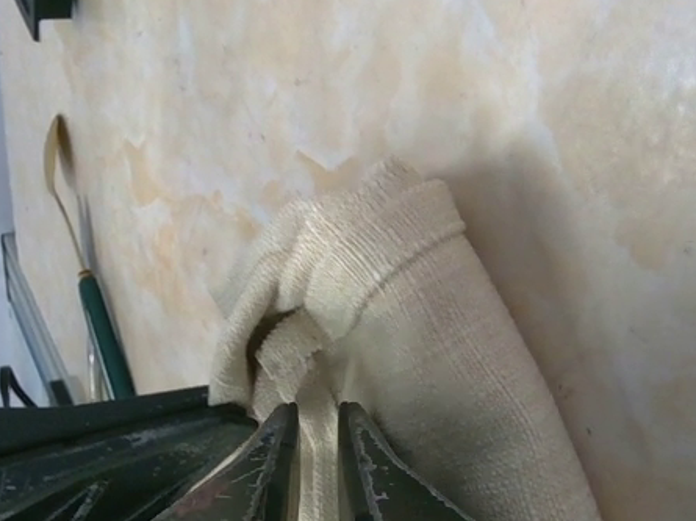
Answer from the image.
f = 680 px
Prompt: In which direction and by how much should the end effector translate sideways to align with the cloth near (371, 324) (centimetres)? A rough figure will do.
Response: 1 centimetre to the right.

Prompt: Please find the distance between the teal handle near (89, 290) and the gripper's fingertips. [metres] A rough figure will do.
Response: 0.26 metres.

